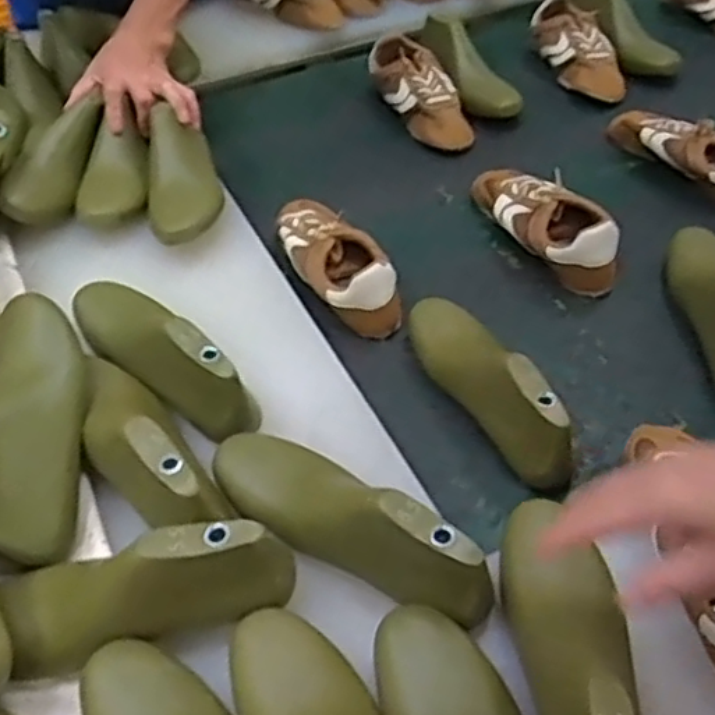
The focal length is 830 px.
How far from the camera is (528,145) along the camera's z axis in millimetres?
1046

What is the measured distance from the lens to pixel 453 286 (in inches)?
34.34

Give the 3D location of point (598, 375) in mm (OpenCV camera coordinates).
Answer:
(227, 17, 777)

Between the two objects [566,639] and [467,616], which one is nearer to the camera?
[566,639]

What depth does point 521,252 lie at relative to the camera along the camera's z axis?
891 millimetres

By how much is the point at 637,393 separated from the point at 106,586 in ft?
1.633

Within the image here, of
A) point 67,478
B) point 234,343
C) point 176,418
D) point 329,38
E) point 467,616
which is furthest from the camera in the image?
point 329,38

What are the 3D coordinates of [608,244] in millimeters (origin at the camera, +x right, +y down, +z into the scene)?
(251, -113, 826)

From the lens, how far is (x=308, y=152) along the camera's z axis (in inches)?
40.15

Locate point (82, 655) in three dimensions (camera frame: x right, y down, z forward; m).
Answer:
(-0.175, 0.190, 0.523)

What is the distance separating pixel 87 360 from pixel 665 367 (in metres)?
0.517

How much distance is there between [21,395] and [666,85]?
0.980 metres

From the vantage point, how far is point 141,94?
2.965 feet

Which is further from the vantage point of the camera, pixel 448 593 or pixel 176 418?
pixel 176 418

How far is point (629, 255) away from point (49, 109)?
0.689 metres

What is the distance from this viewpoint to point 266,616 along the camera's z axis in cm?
52.4

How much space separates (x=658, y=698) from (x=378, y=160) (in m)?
0.714

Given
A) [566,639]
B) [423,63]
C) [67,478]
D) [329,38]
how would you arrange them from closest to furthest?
[566,639] → [67,478] → [423,63] → [329,38]

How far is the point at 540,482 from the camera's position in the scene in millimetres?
666

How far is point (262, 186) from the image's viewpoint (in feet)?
3.266

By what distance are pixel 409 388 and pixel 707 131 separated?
0.505 metres

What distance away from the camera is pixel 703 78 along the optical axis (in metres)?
1.157

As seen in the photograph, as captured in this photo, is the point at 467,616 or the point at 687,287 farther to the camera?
the point at 687,287
